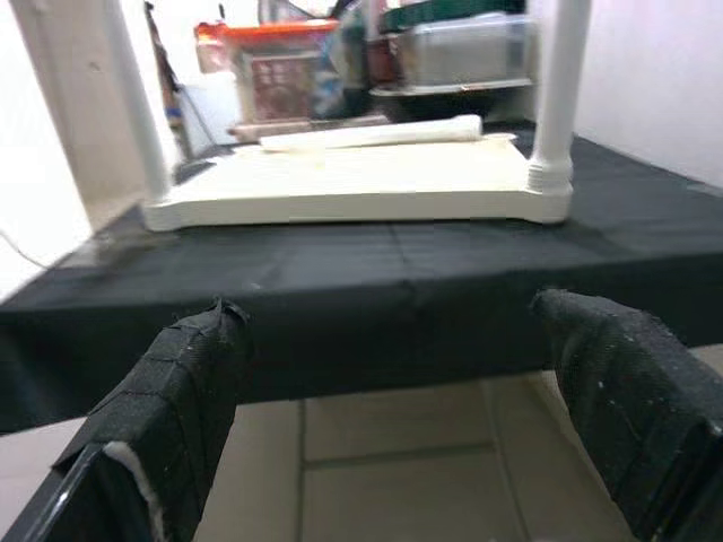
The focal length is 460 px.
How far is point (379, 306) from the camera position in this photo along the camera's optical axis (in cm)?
39.9

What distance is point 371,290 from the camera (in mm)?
402

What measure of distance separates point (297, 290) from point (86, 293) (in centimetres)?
20.3

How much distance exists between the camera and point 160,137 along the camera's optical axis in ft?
1.761

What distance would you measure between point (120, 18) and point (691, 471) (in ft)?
1.892

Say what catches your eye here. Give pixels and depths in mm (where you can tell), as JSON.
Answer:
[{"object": "orange lid", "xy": [280, 32], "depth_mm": 1303}, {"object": "loose white leg", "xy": [373, 132]}, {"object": "clear lidded bin", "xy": [462, 45]}]

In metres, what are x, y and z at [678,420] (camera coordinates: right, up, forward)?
(0.043, -0.021, 0.062)

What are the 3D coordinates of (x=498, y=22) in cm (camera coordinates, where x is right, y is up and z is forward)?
(29.4, 53.7, 100.1)

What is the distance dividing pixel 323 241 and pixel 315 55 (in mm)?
1019

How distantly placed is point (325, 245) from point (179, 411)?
426 millimetres

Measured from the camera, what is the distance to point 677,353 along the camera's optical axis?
0.228 feet

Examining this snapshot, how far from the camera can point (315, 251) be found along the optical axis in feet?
1.580

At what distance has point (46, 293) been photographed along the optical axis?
43.2 cm

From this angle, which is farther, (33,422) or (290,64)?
(290,64)

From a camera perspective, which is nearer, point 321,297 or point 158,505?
point 158,505

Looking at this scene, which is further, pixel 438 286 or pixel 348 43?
pixel 348 43

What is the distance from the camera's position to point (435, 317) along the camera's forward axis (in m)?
0.402

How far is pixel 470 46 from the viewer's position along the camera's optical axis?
3.364ft
